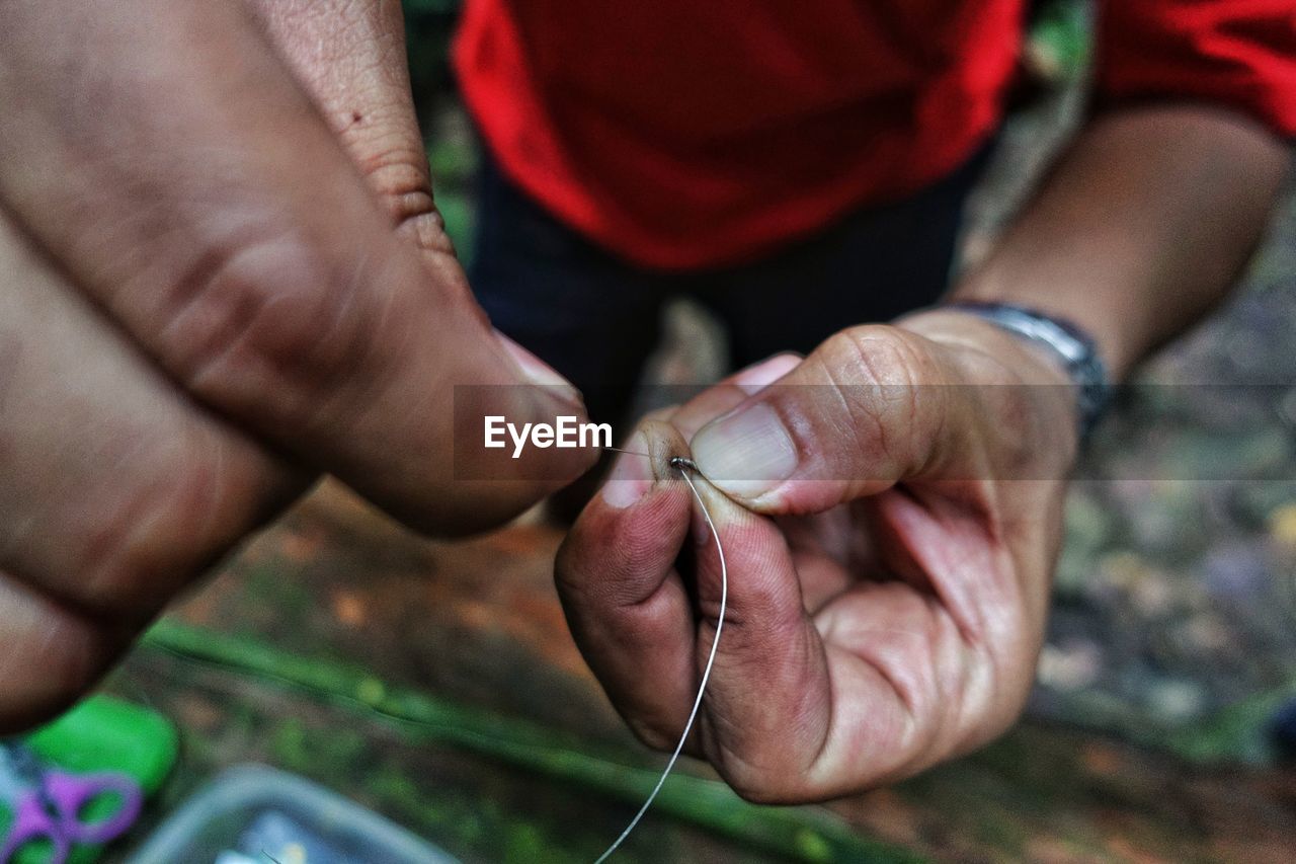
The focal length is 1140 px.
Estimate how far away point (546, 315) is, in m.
0.473
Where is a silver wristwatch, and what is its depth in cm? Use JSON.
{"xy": [1059, 345], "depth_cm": 36.1}
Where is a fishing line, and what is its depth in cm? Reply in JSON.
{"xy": [714, 642], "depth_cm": 27.3}
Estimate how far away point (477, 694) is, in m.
0.386
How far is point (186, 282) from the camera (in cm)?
20.7
